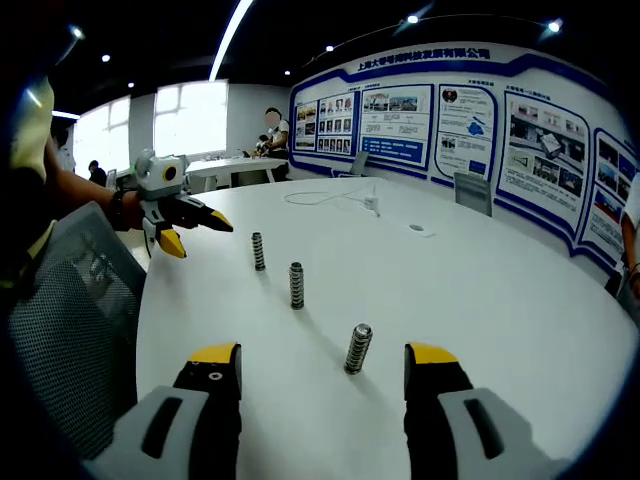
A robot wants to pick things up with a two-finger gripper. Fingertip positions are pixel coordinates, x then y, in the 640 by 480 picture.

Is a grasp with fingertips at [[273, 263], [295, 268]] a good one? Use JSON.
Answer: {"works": false, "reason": "misses"}

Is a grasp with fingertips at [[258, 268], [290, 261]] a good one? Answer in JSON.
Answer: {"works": false, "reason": "misses"}

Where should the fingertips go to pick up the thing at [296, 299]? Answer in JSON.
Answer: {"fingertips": [[273, 282], [322, 293]]}

